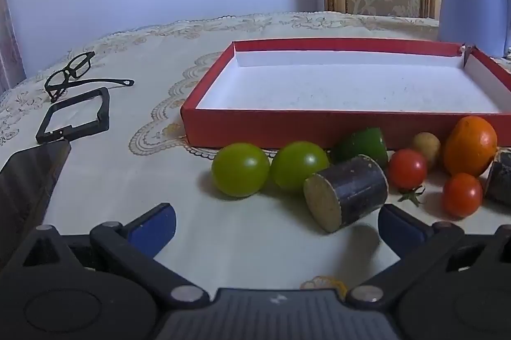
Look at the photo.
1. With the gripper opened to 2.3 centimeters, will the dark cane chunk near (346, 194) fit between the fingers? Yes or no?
No
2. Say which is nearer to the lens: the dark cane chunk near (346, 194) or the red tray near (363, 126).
dark cane chunk
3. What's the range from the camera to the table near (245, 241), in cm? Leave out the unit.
15.7
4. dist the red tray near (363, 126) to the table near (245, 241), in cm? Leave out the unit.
11.0
